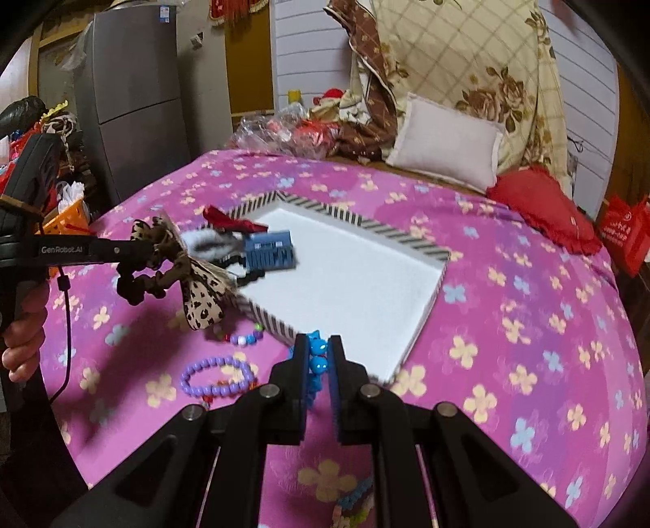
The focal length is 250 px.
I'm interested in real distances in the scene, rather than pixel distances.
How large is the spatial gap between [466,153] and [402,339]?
78.6cm

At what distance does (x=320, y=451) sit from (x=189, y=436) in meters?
0.157

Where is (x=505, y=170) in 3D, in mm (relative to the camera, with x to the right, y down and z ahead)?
(730, -409, 667)

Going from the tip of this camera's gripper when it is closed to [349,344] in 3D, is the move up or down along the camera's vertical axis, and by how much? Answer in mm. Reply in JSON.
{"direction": "down", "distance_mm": 31}

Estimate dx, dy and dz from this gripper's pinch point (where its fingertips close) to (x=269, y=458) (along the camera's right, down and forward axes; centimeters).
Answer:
(-3.7, 11.3, 3.5)

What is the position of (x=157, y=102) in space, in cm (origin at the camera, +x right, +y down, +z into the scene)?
(-86.1, -96.5, 90.4)

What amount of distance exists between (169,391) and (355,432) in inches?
8.84

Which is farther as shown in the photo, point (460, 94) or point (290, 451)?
point (460, 94)

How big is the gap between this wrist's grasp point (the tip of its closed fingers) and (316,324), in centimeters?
13.8

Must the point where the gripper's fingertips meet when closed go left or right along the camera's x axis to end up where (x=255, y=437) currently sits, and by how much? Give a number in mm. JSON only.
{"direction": "left", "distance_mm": 17}

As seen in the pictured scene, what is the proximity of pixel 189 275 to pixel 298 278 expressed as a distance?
0.143m

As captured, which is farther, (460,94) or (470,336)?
(460,94)

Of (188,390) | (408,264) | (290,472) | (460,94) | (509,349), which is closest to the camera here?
(290,472)

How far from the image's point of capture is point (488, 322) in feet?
0.840

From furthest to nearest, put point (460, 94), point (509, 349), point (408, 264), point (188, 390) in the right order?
point (460, 94) → point (408, 264) → point (509, 349) → point (188, 390)

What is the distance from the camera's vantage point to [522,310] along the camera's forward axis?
0.864 feet

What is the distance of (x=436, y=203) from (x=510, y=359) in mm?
339

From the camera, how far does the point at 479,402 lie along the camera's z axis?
18.5cm

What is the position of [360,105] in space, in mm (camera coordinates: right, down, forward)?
(189, -696, 814)

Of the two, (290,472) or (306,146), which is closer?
(290,472)

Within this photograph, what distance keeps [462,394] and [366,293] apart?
16.4 cm

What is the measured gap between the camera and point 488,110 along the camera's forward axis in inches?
24.47

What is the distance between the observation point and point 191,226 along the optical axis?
44.1 cm

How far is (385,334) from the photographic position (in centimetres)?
25.3

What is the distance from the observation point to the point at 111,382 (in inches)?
7.90

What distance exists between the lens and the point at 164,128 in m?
1.040

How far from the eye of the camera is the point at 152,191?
0.629 metres
